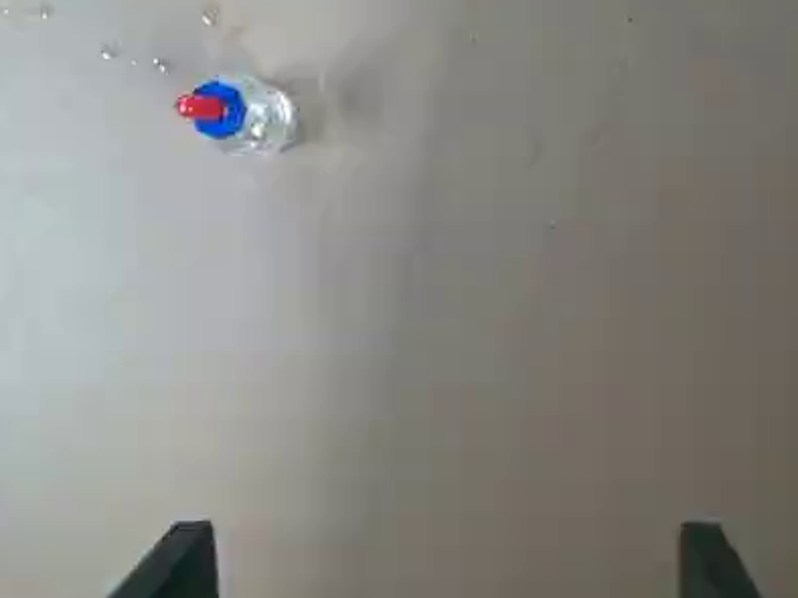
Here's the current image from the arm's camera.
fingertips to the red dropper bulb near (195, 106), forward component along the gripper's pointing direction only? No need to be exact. Approximately 0.35m.
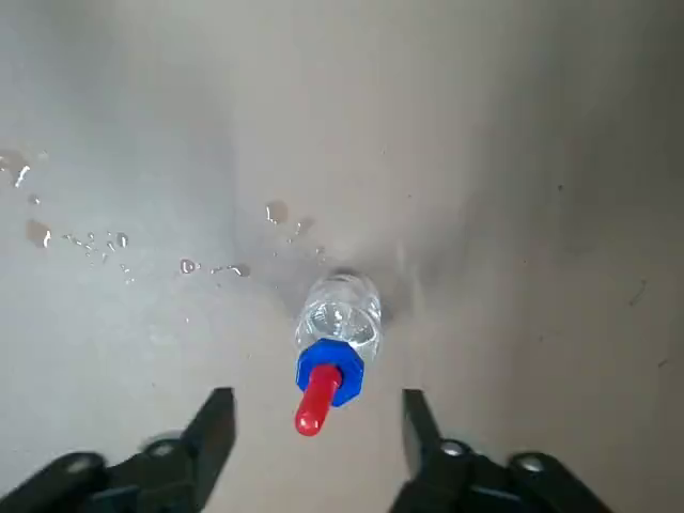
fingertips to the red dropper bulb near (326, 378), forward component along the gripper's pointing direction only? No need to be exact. Approximately 0.04m.
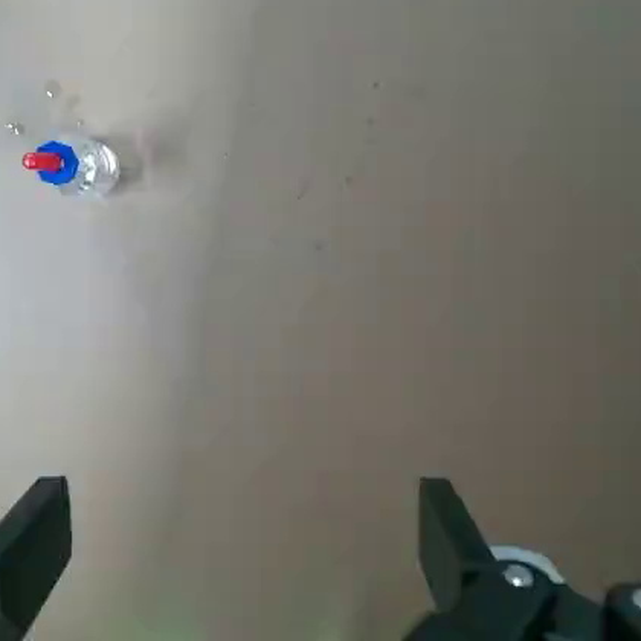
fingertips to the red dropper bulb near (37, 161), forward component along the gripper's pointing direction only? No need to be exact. Approximately 0.34m.
